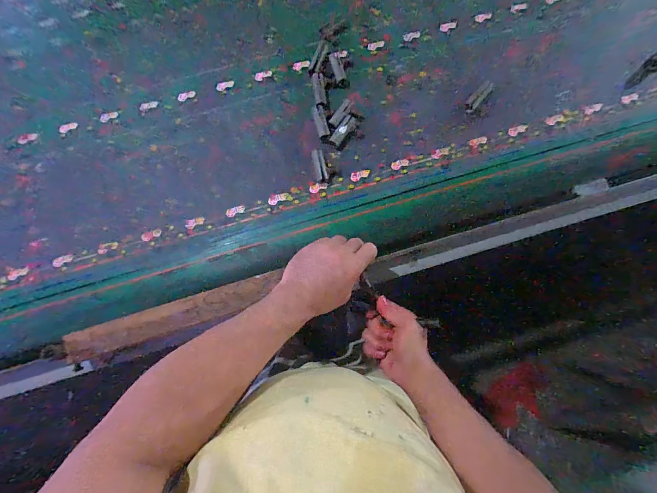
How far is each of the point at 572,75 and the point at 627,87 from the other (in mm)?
101

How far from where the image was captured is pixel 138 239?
0.524 metres

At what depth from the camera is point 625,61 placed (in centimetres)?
58.9

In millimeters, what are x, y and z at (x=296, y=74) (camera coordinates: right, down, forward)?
(-62, -331, 587)

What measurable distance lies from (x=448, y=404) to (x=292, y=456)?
9.67 inches

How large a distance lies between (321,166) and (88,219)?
42.1cm

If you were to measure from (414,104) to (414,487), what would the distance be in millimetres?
578

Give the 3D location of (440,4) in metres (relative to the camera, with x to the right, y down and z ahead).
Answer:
(0.230, -0.497, 0.623)

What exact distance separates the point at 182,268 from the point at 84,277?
16.2cm

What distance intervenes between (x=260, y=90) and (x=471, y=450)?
0.670 m

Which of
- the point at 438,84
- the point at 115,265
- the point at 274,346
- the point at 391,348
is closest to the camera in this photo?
the point at 274,346

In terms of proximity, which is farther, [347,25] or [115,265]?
[347,25]

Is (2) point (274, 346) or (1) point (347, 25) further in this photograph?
(1) point (347, 25)

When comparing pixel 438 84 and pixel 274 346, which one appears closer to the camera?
pixel 274 346

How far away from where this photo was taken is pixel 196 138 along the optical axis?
560 millimetres

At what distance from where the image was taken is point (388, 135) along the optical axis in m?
0.562

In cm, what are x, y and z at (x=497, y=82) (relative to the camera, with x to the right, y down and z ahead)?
(31.9, -31.0, 57.5)

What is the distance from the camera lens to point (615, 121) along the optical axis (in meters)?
0.561

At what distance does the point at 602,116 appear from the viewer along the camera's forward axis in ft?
1.855

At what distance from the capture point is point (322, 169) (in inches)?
21.36

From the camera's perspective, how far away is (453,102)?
56.9 cm

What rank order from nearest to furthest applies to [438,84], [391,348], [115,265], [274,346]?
[274,346] < [391,348] < [115,265] < [438,84]

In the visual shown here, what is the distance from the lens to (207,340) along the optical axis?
1.143ft
